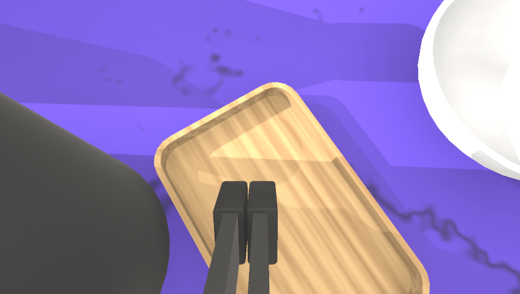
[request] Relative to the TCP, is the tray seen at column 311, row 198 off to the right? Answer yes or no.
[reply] Yes.
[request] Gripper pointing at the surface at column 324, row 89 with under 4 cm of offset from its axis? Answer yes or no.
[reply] No.
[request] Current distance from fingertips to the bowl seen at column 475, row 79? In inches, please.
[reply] About 5.2 in.
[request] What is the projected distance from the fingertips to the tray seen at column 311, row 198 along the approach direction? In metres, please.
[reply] About 0.014 m.
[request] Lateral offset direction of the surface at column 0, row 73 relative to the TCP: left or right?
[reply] Left.
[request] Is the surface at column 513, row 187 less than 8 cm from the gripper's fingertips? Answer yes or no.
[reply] No.
